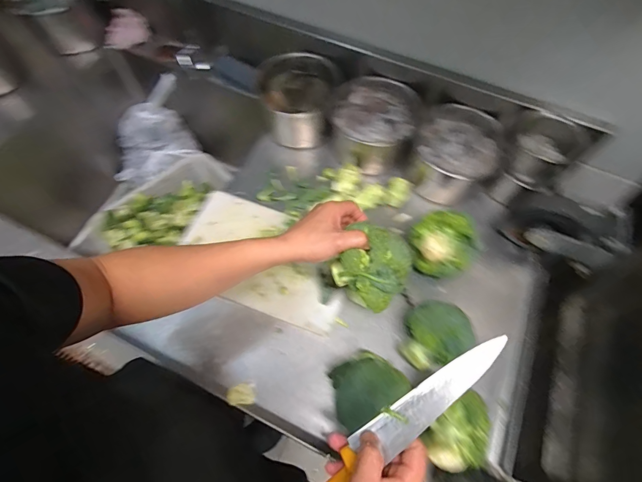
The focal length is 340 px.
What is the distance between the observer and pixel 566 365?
0.610 metres

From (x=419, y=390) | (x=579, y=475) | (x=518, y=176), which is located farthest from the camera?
(x=518, y=176)

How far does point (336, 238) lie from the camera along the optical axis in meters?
0.434

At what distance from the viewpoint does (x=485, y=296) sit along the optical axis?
0.647 metres

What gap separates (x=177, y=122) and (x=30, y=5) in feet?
1.344

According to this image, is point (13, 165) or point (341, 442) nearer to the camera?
point (341, 442)

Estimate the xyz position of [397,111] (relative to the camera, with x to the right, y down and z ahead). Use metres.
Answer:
(0.160, -0.268, 0.701)

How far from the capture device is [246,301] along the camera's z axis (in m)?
0.606

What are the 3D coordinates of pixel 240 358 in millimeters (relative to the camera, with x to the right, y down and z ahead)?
(-138, 202, 580)

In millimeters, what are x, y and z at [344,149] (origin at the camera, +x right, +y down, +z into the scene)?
(53, -210, 774)

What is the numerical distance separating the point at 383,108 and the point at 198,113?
0.607 metres

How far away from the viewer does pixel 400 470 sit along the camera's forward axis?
1.073 feet

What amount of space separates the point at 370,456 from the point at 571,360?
1.643 feet

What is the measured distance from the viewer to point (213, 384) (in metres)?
0.563

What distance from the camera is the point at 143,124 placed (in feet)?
3.315

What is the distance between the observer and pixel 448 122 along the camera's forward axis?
68.0cm

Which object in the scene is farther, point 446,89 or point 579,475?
point 446,89

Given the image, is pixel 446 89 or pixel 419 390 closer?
pixel 419 390

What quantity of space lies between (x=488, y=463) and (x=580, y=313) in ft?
1.206

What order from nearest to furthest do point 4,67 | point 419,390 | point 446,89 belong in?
point 419,390 < point 446,89 < point 4,67

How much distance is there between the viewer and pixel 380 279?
0.428m

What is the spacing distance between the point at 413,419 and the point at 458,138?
546 millimetres

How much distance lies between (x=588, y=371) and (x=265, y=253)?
0.589m
